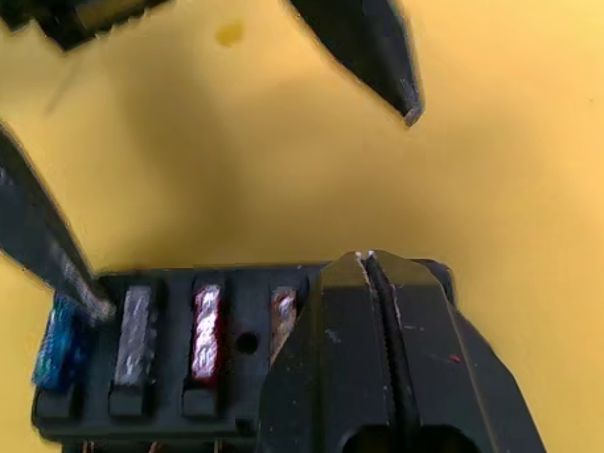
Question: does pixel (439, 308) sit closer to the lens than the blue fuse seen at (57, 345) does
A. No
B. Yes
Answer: B

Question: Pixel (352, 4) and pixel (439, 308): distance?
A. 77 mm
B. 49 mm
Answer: A

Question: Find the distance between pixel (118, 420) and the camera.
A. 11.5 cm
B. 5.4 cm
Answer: A

